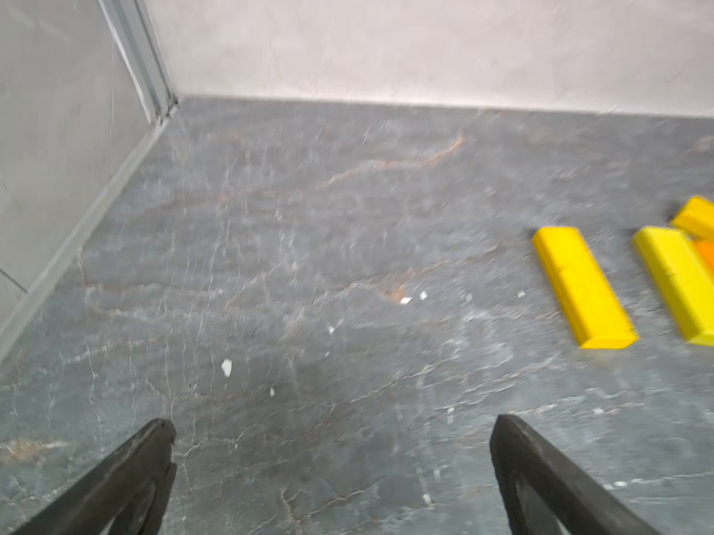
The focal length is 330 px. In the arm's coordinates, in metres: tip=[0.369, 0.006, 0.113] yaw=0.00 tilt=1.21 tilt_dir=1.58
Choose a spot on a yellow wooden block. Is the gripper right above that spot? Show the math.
Yellow wooden block: at (697, 215)
Going straight down, the gripper lands at: (334, 501)
Gap right in the image ~ 0.301 m
Gap up in the image ~ 0.181 m
Image right, in the arm's axes = (cos(yaw), sin(yaw)) = (cos(0.00), sin(0.00)) = (1.000, 0.000)
Image up, in the arm's axes = (-sin(yaw), cos(yaw)) = (0.000, 1.000)
Move = gap right * image right + gap up * image up = 0.301 * (1.000, 0.000) + 0.181 * (0.000, 1.000) = (0.301, 0.181) m
New position = tip + move = (0.369, 0.006) + (0.301, 0.181) = (0.670, 0.187) m
Length of the move = sqrt(0.301**2 + 0.181**2) = 0.351 m
Lined up (within 0.02 m)? 0.351 >= 0.02, so no
